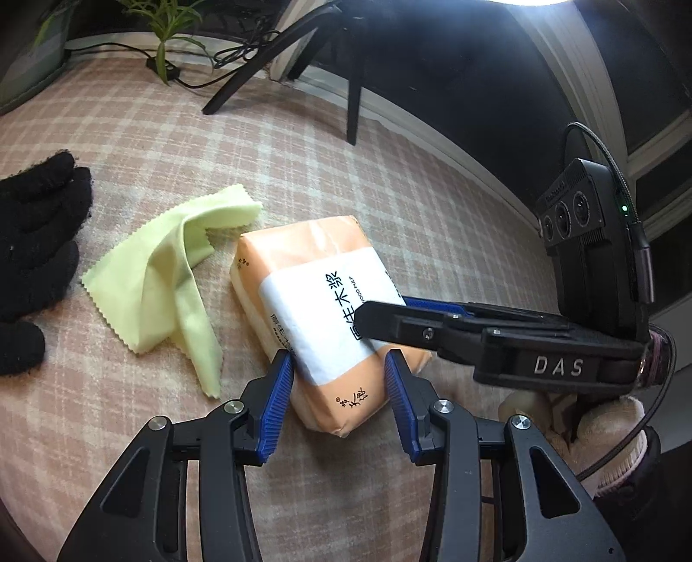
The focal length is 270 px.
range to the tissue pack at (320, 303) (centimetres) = 12.6
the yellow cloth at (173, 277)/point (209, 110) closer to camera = yellow cloth at (173, 277)
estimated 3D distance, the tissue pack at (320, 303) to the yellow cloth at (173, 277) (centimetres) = 7.3
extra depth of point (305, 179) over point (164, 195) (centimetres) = 7.5
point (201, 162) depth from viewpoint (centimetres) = 17.5
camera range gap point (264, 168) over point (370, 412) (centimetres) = 8.6
